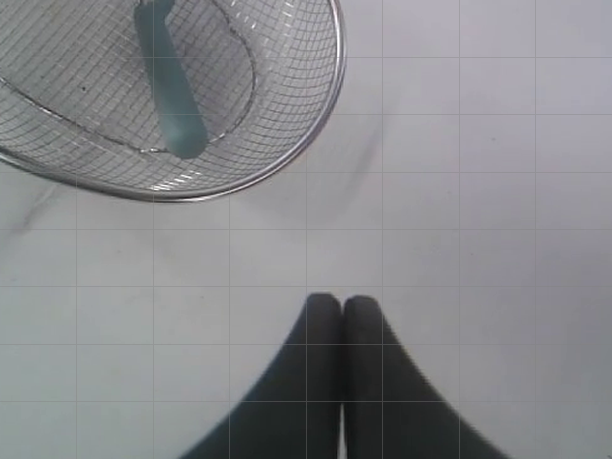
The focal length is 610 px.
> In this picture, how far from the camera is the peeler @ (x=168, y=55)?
37.8 centimetres.
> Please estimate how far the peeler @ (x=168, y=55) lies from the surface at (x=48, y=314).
16.5 centimetres.
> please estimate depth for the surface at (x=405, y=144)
41.7 centimetres.
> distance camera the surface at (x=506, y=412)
38.8 centimetres.
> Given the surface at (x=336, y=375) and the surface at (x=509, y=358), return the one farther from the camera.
The surface at (x=509, y=358).
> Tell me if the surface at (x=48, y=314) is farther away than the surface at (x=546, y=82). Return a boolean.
False
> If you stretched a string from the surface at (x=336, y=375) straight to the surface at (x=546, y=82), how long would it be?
41.4 centimetres.
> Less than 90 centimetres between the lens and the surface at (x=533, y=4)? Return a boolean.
True
